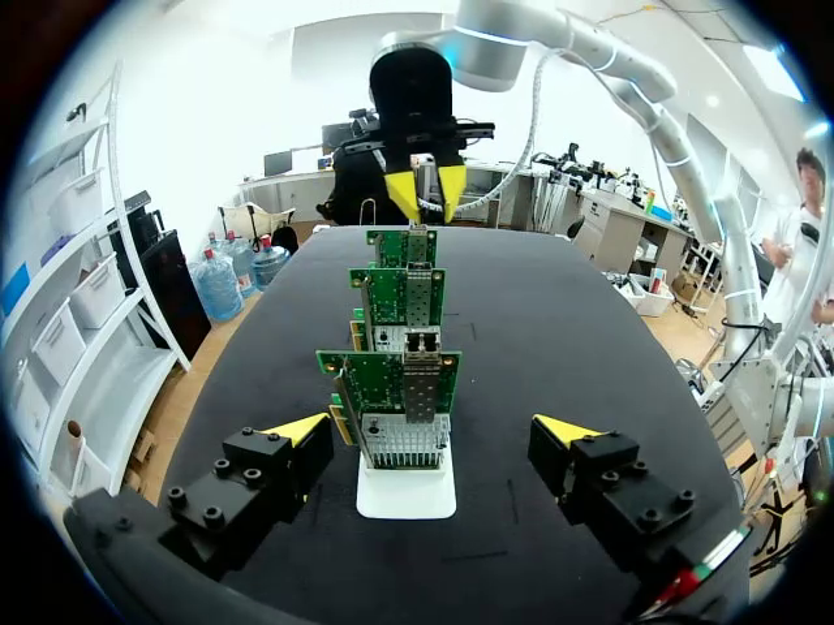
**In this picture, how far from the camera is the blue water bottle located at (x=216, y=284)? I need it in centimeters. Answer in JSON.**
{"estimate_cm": 132.8}

